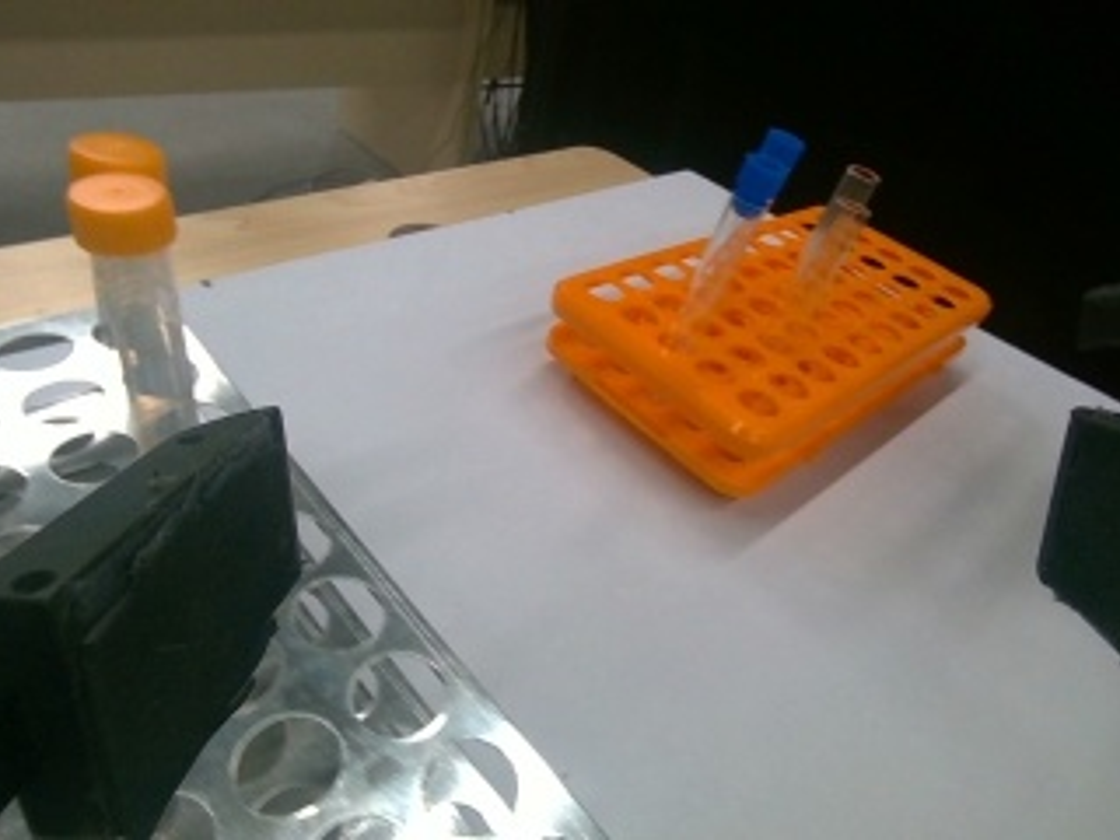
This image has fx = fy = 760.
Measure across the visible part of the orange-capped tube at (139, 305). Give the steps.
True span ≈ 2.0 cm
Edge pixels: (100, 317), (178, 295)
Span in the image = √((178 - 100)² + (317 - 295)²) = 81 px
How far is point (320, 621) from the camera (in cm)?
16.0
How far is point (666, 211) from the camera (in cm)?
54.5
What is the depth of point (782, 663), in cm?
26.8
